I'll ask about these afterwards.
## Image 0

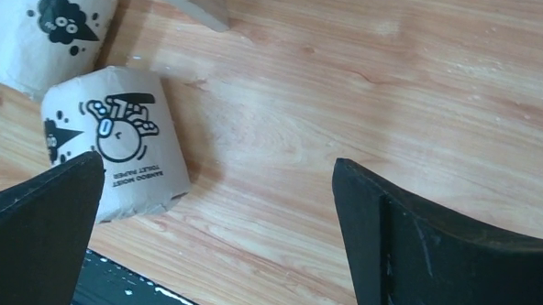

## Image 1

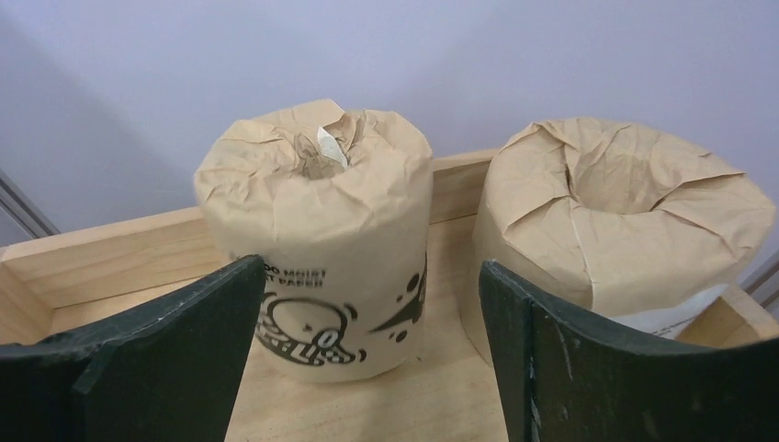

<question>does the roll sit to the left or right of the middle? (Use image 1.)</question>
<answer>left</answer>
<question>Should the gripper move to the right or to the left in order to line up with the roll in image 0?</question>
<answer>left</answer>
